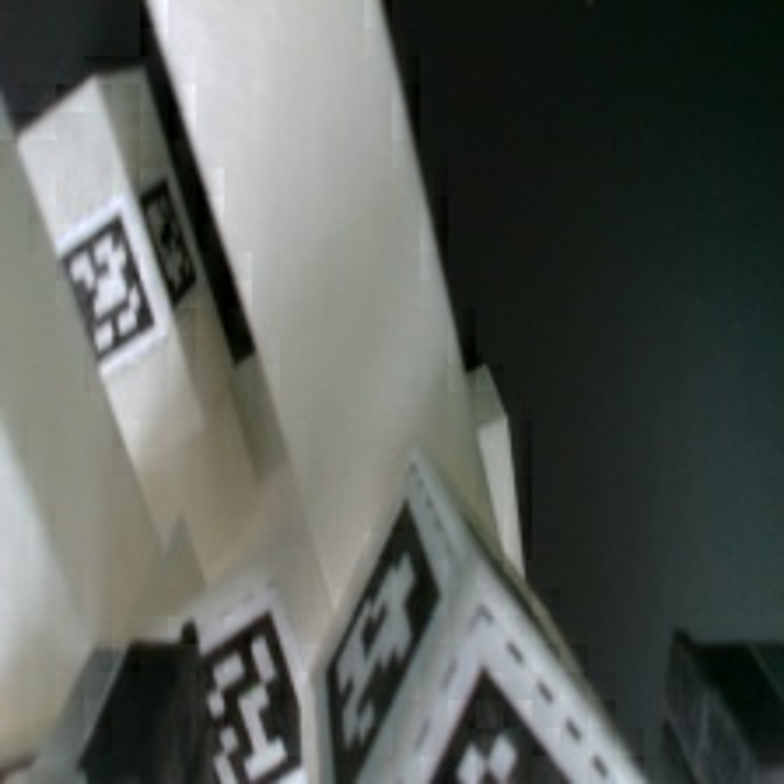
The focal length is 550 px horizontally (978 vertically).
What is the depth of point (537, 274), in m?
0.194
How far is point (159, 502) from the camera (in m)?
0.164
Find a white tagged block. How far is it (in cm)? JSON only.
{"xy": [442, 666], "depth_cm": 6.5}
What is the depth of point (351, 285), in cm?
9.2
